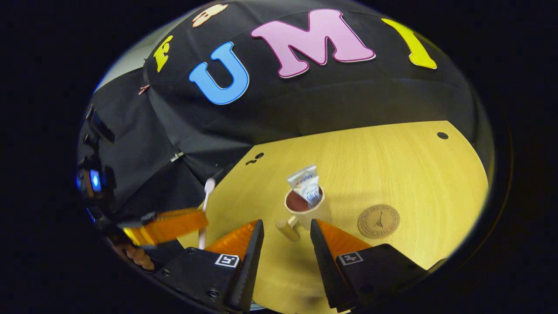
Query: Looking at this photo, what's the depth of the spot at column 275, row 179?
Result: 50.2 centimeters
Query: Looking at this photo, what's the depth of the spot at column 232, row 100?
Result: 57.4 centimeters
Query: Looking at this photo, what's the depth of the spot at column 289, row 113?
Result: 58.8 centimeters
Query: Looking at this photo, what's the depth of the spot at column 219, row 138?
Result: 77.8 centimeters
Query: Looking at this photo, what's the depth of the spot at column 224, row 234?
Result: 35.0 centimeters
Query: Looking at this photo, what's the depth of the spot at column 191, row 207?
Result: 86.6 centimeters
